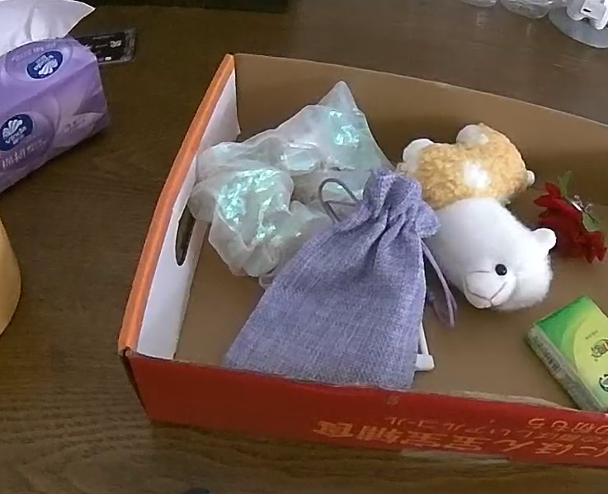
I'd like the distance from the camera to the surface at (387, 263).
Answer: 0.315 m.
What's the z-distance of the surface at (91, 43) from the camera?
Answer: 0.524 m.
What's the as-the-crow-flies distance from the surface at (177, 80) to the surface at (468, 304)?
Answer: 0.299 m.
Estimate the extra distance from the camera to the surface at (483, 336) compared with the surface at (302, 404).
Answer: 0.088 m.
Depth-wise, the surface at (277, 368) or the surface at (177, 80): which comes first?
Answer: The surface at (277, 368).
